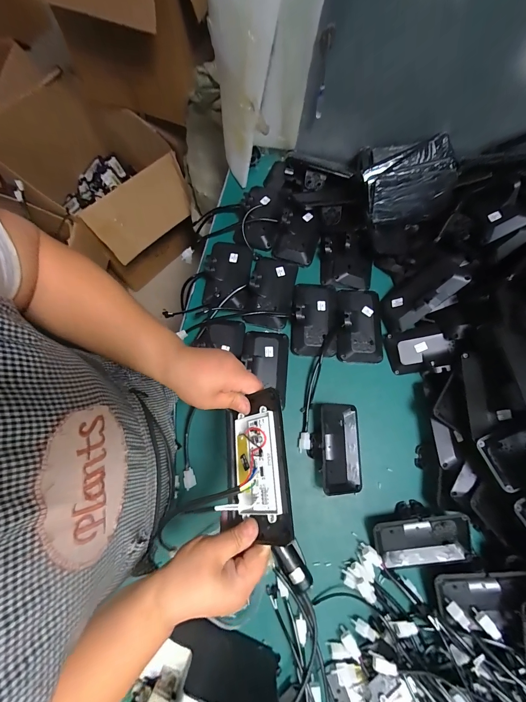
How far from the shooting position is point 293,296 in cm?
62.7

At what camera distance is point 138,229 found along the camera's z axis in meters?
1.121

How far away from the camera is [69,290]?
1.080 ft

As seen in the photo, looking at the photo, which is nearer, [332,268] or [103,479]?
[103,479]

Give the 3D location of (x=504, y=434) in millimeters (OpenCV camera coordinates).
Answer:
(393, 135, 468)

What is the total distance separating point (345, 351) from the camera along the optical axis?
588 millimetres

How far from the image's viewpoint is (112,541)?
0.266m

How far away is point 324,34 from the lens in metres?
0.477

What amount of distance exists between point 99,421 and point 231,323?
37.5cm

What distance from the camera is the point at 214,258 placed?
2.001 feet

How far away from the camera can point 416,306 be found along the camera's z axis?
0.557m

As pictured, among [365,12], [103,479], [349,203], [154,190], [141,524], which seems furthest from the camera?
[154,190]

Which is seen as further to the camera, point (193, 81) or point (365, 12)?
point (193, 81)

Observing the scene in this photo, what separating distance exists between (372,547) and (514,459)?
0.270m

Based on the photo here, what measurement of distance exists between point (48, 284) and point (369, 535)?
0.621 m

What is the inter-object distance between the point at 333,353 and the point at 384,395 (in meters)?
0.134

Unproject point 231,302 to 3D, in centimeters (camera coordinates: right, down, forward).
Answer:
(-6.5, -10.1, 60.6)

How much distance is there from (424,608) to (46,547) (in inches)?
21.91

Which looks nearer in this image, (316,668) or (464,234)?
(316,668)

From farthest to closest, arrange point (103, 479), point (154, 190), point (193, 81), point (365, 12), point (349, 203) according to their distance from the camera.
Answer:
point (154, 190) → point (193, 81) → point (349, 203) → point (365, 12) → point (103, 479)

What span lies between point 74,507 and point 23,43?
2693 millimetres

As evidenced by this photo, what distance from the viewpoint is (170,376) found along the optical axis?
1.107 ft

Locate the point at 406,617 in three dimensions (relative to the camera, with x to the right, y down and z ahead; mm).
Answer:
(237, 438, 474)
